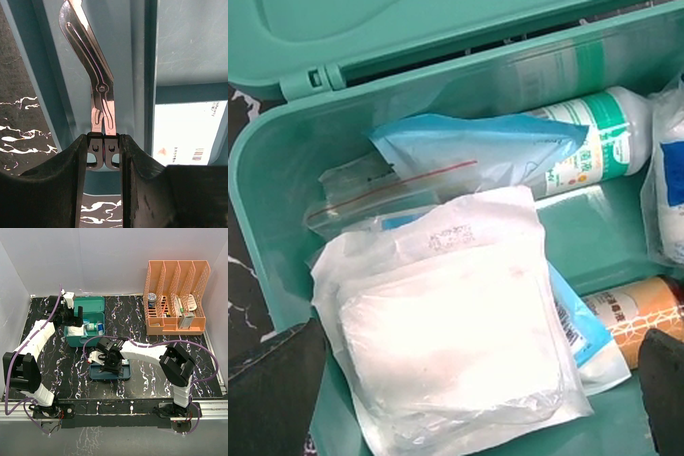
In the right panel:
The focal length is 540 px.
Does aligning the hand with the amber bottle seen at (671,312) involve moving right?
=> yep
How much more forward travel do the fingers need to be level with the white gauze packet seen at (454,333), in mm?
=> about 30 millimetres
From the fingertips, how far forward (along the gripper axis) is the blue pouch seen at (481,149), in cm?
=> about 9.3 centimetres
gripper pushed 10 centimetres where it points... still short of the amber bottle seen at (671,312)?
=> nope
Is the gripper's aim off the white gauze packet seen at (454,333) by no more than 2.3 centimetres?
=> nope
